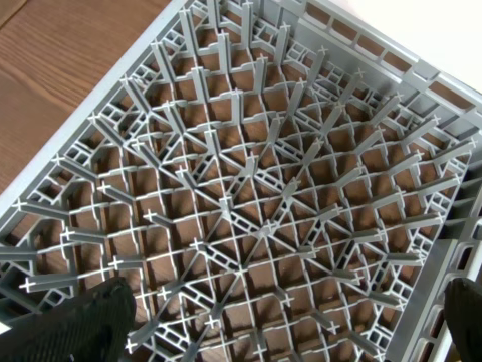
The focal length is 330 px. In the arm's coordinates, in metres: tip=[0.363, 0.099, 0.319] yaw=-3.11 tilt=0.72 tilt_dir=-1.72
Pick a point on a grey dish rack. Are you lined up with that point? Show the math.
Grey dish rack: pixel (274, 172)
Where the gripper would land if lowered straight down: (244, 273)
Error right in the image ≈ 0.035 m
Error up in the image ≈ 0.130 m
Image right, in the arm's axes = (cos(yaw), sin(yaw)) = (cos(-3.11), sin(-3.11)) = (-1.000, -0.032)
Image up, in the arm's axes = (-sin(yaw), cos(yaw)) = (0.032, -1.000)
Move = error right · image right + error up · image up = 0.035 · (-1.000, -0.032) + 0.130 · (0.032, -1.000) = (-0.031, -0.131) m
New position = tip + move = (0.363, 0.099) + (-0.031, -0.131) = (0.332, -0.032) m
Length of the move = √((-0.031)² + (-0.131)²) = 0.135 m
Lined up (within 0.02 m)? 0.135 ≥ 0.02, so no
